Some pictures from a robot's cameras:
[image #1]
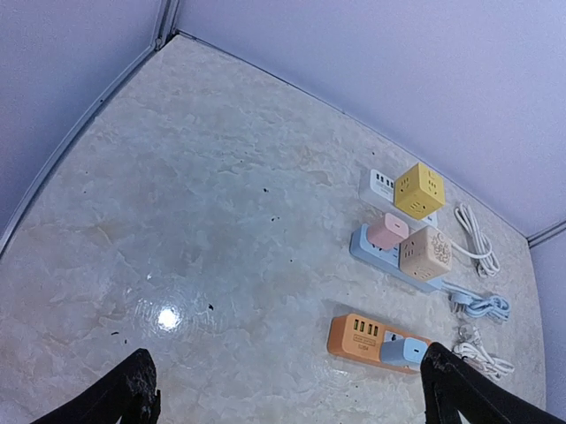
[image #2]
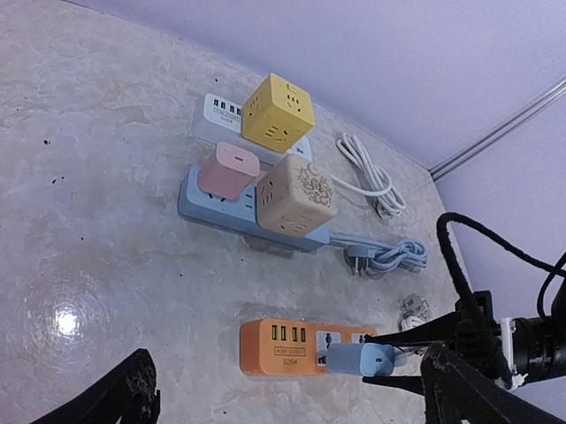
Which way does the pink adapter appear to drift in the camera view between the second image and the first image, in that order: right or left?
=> right
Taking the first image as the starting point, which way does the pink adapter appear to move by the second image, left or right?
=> left
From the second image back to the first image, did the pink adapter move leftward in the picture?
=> no
